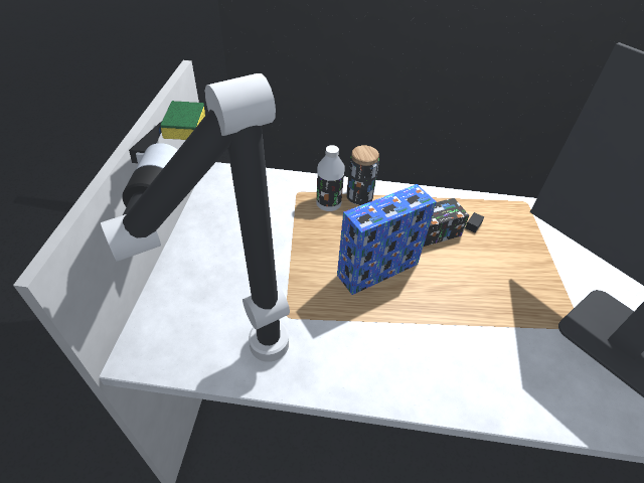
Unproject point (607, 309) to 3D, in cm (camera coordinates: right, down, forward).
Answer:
(59.8, 14.2, 94.8)

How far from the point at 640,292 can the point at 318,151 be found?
1.003m

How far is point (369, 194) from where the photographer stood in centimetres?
113.1

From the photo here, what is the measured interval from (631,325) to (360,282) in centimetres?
51.0

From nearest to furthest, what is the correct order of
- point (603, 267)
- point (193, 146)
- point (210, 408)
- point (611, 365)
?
1. point (193, 146)
2. point (611, 365)
3. point (603, 267)
4. point (210, 408)

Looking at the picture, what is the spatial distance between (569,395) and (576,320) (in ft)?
0.564

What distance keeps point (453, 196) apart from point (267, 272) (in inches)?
26.83

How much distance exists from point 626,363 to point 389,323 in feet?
1.480

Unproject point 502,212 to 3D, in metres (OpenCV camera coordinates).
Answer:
(0.462, -0.073, 1.157)

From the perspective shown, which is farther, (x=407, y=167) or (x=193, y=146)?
(x=407, y=167)

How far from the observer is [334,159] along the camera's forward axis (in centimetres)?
104.3

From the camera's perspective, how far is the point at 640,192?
2.466ft

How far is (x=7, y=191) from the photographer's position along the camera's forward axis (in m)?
2.134

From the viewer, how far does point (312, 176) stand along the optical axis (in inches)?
48.32

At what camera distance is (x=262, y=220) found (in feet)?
2.033

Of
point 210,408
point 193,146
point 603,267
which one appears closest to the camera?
point 193,146

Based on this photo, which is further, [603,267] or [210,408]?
[210,408]

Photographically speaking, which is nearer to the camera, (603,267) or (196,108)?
(196,108)

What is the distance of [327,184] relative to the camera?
1.073 meters

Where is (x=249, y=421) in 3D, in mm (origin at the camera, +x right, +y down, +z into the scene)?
(-233, 573, 1444)

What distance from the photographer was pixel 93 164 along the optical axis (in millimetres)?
2297

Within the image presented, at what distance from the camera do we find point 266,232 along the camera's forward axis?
0.639 metres

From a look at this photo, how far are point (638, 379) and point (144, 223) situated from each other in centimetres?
90.2
